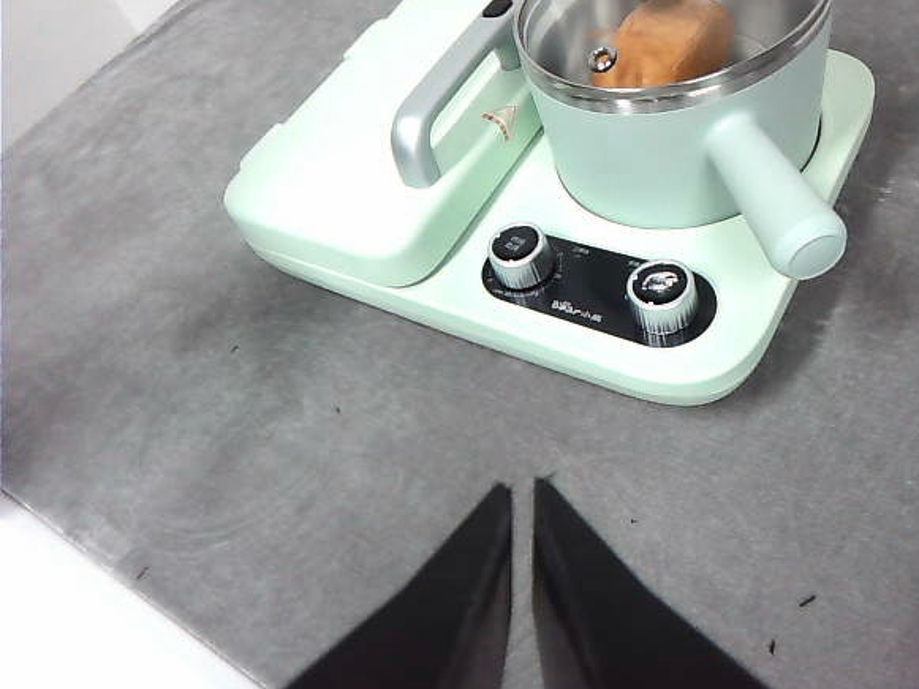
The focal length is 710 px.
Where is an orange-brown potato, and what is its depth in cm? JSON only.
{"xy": [673, 38], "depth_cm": 35.1}
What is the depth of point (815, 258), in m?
0.286
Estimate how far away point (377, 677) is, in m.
0.070
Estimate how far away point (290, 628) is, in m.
0.374
